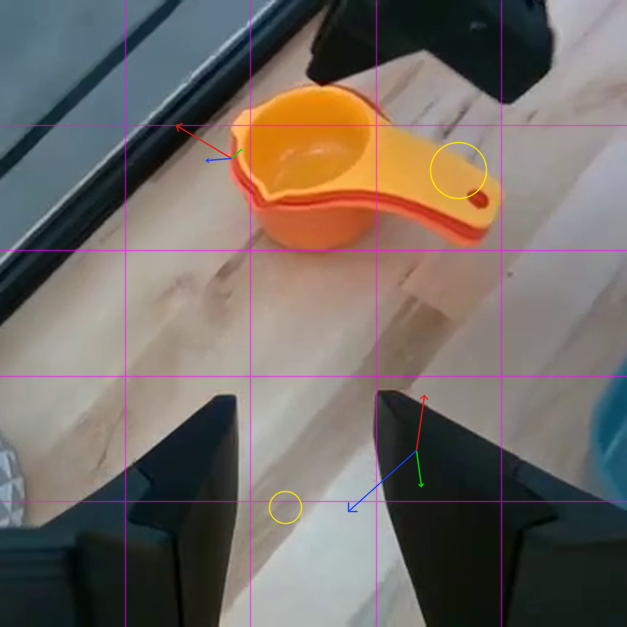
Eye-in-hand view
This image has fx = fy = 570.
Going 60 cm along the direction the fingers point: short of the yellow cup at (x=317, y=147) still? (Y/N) N
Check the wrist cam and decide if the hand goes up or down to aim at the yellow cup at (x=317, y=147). Up.
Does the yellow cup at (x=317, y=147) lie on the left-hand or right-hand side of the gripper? Right!
